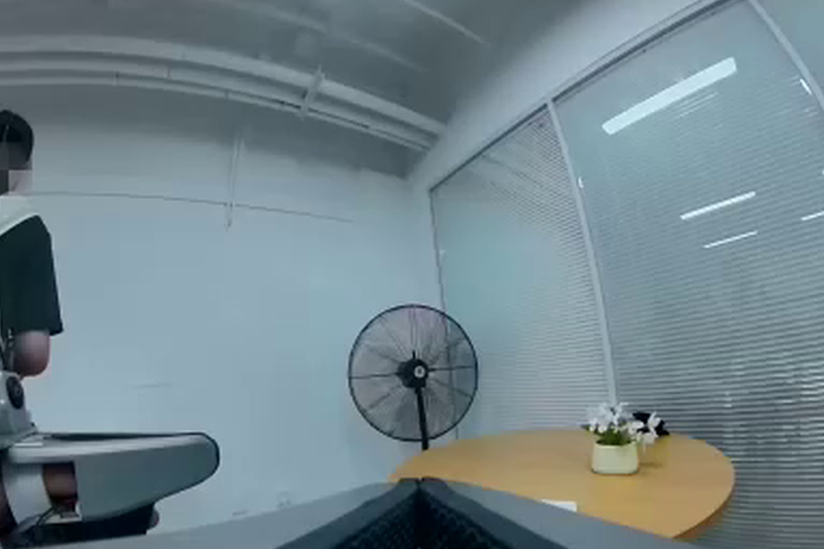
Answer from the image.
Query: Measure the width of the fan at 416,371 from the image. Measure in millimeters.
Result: 769mm
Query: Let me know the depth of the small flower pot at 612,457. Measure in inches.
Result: 28.5in
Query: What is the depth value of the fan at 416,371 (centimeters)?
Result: 184.5cm
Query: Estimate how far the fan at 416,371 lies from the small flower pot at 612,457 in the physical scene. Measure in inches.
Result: 48.4in
